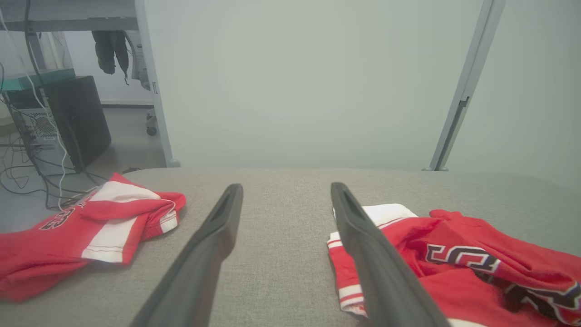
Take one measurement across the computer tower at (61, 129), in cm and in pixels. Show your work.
True size: about 45.4 cm
Edges: (48, 83), (74, 171)
Apparent size = sqrt((74 - 48)^2 + (171 - 83)^2) = 92 px
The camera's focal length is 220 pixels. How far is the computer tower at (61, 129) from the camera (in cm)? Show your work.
Depth = focal length * true size / apparent size = 220 * 45.4 / 92 = 108.6 cm
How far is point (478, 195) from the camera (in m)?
0.412
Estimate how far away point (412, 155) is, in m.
0.828
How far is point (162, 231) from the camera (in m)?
0.282
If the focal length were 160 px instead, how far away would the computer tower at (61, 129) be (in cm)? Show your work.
Depth = focal length * true size / apparent size = 160 * 45.4 / 92 = 79.0 cm
